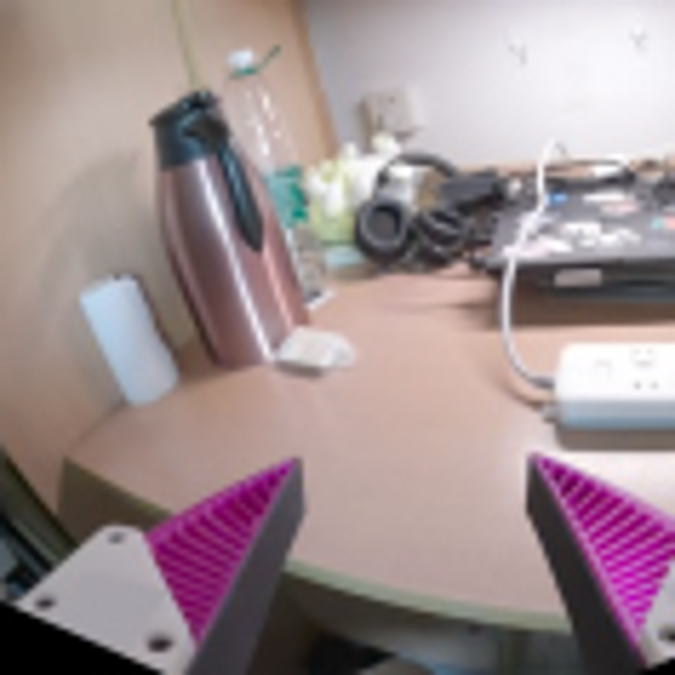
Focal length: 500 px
Of the point at (151, 306) and the point at (180, 540), which has the smaller depth?
The point at (180, 540).
Locate the white power strip and estimate the distance from the camera (cm).
(666, 380), 30.0 centimeters
please estimate depth for the metal flask
Report lengths in cm.
About 47.1 centimeters.
Give me the direct distance from the point at (31, 380) to the point at (105, 111). Report lengths in cm.
About 30.2 centimeters.
Depth check: is the point at (128, 88) in front of the study desk located at (420, 449) from the camera's point of view? True or false?
False.
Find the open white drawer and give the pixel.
Not in view.
